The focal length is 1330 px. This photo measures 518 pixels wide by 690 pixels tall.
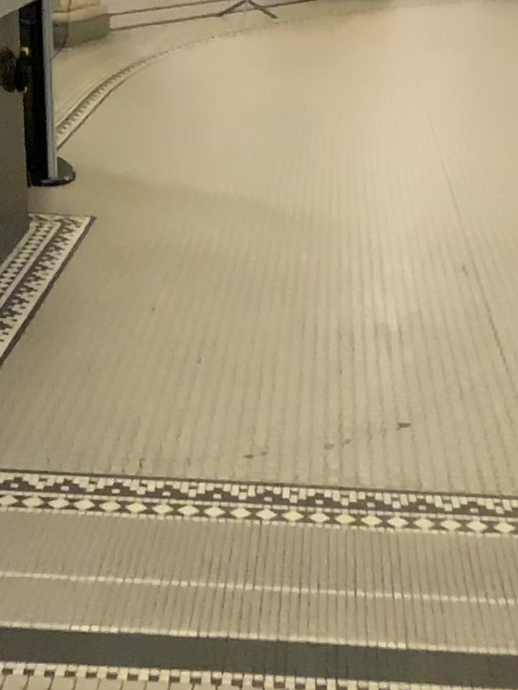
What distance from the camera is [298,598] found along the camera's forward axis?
274cm

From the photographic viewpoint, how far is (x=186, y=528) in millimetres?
3014

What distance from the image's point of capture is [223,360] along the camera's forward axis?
13.2 ft

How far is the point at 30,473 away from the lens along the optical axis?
10.7ft

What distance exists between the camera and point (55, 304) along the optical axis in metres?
4.44

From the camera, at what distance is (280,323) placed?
14.3 feet

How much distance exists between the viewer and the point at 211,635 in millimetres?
2609

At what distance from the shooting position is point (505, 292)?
4710mm

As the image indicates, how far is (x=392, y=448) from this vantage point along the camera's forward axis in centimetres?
348
